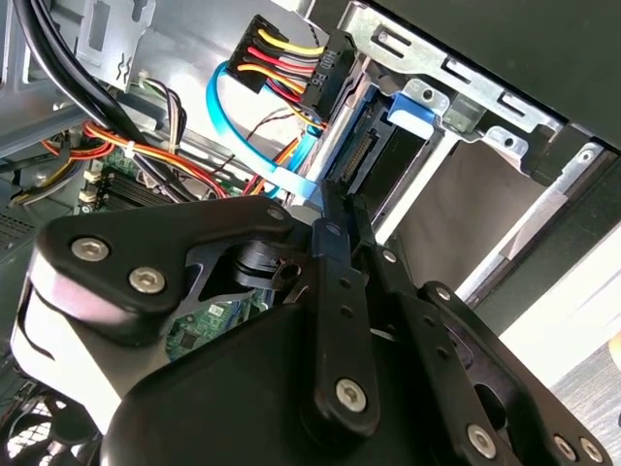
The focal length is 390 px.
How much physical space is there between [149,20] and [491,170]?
21.2 centimetres

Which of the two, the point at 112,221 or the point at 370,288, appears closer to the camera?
the point at 112,221

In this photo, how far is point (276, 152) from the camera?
1.028 ft

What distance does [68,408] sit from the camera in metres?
0.34

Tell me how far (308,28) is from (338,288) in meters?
0.23

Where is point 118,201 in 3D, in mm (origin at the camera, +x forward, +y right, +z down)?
(318, -158, -24)

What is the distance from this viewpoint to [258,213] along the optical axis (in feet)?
0.36

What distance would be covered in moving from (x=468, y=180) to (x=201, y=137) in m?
0.20

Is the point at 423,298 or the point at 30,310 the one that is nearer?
the point at 30,310

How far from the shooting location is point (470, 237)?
0.21m

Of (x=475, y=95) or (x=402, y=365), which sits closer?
(x=402, y=365)

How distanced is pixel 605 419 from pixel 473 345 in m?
2.19

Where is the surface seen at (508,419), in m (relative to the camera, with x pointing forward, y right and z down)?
(0.087, 0.046, 0.043)

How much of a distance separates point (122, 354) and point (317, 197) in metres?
0.10

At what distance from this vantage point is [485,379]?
0.312 ft

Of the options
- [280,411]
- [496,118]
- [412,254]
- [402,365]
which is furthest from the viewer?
[412,254]

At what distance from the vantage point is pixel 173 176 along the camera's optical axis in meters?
0.25

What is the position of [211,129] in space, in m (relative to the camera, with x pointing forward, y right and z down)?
(0.307, -0.079, -0.081)

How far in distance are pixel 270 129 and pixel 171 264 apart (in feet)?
0.80

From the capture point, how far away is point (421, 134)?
140mm

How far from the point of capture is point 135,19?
0.22m

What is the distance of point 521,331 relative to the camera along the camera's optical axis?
39.1 centimetres

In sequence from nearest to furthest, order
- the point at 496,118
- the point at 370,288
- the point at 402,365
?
the point at 402,365 < the point at 370,288 < the point at 496,118
